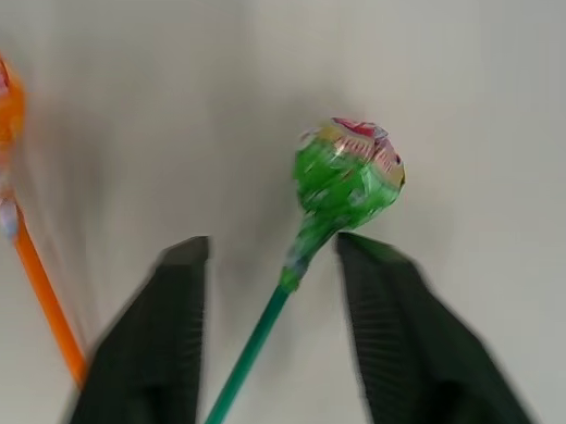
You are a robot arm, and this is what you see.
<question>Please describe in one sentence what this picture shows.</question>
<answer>The picture shows a lollipop in a shiny green wrapper on a green stick near two dark gripper fingers, with part of an orange lollipop visible at the left.</answer>
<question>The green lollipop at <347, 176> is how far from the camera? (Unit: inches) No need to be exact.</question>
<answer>4 inches</answer>
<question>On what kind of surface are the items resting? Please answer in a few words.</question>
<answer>A plain, light grey surface.</answer>
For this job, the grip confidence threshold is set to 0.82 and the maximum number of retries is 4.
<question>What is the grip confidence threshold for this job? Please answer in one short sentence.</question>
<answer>The grip confidence threshold is 0.82.</answer>
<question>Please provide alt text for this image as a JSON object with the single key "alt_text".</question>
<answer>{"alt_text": "A green wrapped lollipop between two dark gripper fingers, with an orange lollipop at the left edge."}</answer>
